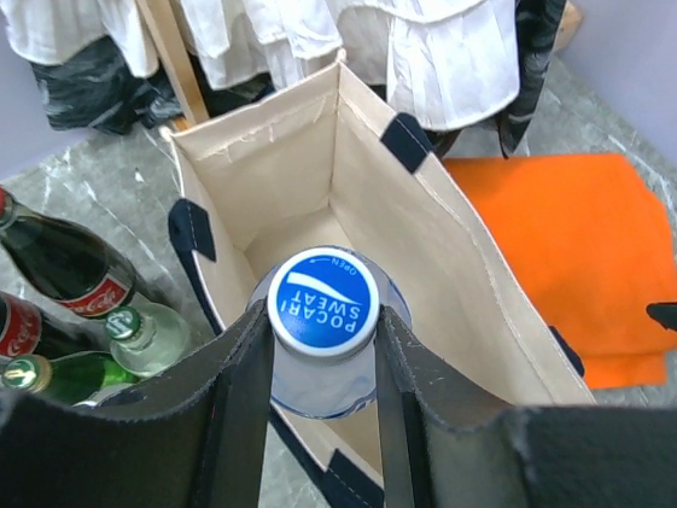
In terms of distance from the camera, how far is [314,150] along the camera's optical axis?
43.2cm

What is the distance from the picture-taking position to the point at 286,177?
0.453 m

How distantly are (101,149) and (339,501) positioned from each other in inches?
21.24

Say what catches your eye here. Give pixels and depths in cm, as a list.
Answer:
- beverage (322, 303): 12.3 cm
- canvas bag (445, 237): 36.3 cm

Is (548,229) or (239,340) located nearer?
(239,340)

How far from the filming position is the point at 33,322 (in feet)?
1.279

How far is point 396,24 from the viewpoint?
34.9cm

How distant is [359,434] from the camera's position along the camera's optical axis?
0.493 m

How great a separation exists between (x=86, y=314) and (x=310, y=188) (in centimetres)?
24.4

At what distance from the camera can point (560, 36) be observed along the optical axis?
0.669m

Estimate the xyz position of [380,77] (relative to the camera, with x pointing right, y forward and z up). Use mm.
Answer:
(40, 443, 165)

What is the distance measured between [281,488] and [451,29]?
0.444 metres

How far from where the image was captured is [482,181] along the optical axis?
0.571 m

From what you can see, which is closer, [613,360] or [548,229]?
[613,360]

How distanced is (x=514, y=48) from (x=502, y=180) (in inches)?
9.47

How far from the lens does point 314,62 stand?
364mm

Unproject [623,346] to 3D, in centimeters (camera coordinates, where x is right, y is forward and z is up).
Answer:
(31.2, 50.7, -10.2)

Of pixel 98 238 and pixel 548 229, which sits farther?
pixel 548 229
